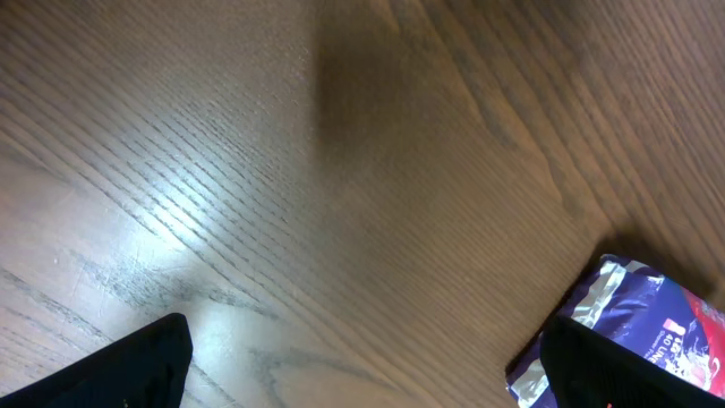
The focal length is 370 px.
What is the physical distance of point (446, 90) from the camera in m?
0.22

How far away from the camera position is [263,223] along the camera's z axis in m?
0.23

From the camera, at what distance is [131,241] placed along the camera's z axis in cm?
21.5

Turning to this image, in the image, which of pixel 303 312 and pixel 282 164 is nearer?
pixel 282 164

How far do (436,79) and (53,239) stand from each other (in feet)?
0.79

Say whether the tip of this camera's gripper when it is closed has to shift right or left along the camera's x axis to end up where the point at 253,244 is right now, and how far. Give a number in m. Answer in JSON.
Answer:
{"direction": "left", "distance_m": 0.069}

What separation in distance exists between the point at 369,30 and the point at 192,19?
0.09 m

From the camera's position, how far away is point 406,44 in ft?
0.69

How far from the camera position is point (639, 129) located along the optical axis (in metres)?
0.25

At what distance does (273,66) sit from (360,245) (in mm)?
120

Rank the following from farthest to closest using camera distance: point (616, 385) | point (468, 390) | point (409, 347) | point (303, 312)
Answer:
point (468, 390) > point (409, 347) > point (303, 312) > point (616, 385)

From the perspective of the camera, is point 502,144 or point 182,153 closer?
point 182,153

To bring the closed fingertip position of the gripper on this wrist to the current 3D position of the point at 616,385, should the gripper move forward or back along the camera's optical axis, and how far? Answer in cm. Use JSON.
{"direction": "back", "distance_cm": 2.8}

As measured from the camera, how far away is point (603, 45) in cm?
23.2

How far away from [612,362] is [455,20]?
199 millimetres

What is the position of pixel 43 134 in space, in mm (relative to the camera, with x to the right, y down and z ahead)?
(-170, -37, 192)

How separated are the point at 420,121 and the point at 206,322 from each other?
0.615 feet

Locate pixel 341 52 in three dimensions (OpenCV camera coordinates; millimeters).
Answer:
(-13, -86, 207)

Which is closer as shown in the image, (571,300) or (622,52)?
(622,52)

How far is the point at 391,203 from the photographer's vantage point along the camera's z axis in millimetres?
237

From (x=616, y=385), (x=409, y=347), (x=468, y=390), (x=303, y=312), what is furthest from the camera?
(x=468, y=390)

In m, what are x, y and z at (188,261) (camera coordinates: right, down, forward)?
(-0.108, 0.035, 0.225)

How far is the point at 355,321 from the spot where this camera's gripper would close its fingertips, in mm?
168

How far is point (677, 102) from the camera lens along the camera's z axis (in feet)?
0.83

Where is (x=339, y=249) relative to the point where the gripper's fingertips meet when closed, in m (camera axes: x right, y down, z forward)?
(-0.016, -0.004, 0.144)

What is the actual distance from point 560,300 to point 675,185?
0.12 meters

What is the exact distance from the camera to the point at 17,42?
18.0 centimetres
